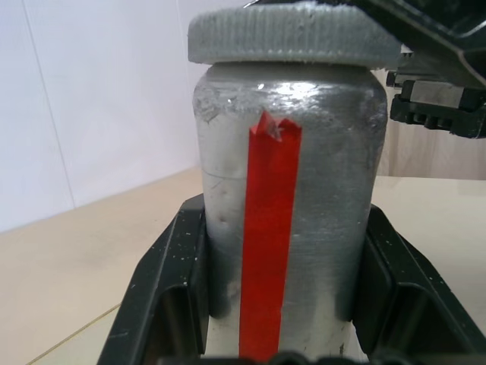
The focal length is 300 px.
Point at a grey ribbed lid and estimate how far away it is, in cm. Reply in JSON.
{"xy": [307, 32], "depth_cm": 5.3}
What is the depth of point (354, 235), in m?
0.07
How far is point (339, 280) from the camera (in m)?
0.07
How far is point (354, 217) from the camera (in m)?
0.06
